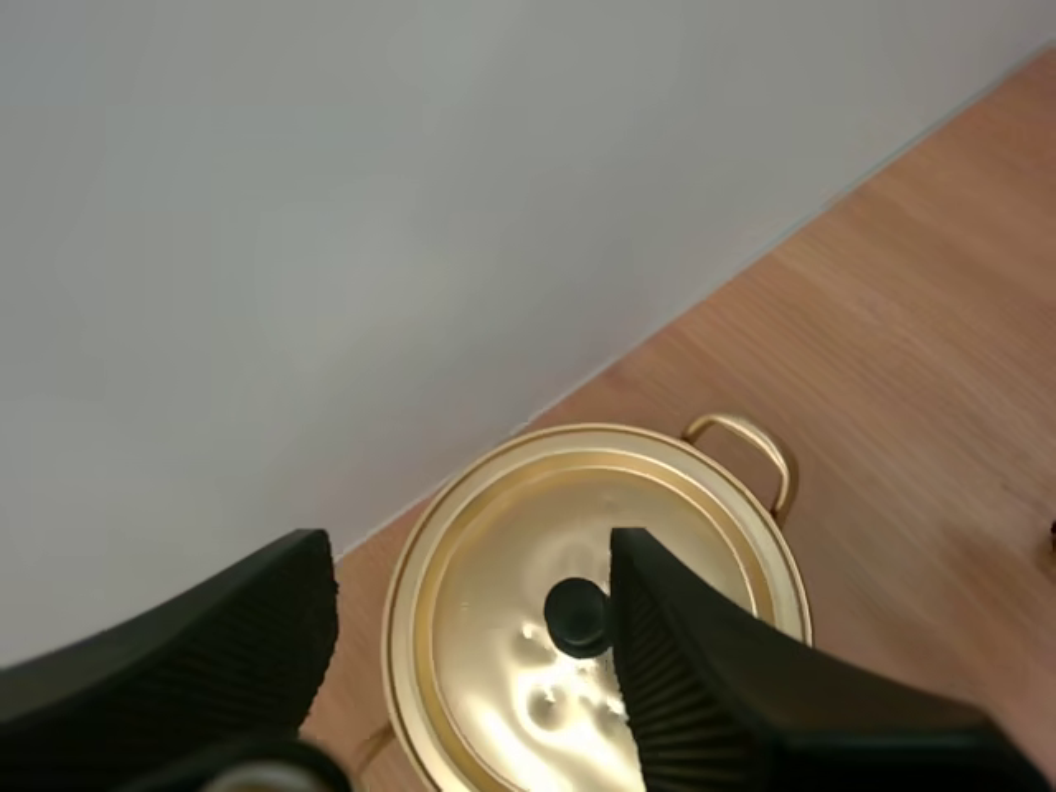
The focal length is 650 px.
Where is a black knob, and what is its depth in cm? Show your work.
Location: (578, 606)
Opposite edges: (577, 578), (577, 657)
Size in pixels = 657 − 578 = 79 px
Real size ≈ 2.8 cm
Distance from the camera = focal length × real size / size in pixels = 650 × 2.8 / 79 = 23.0 cm
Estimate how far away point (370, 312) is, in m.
0.24
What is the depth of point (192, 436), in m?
0.23
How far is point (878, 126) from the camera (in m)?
0.38
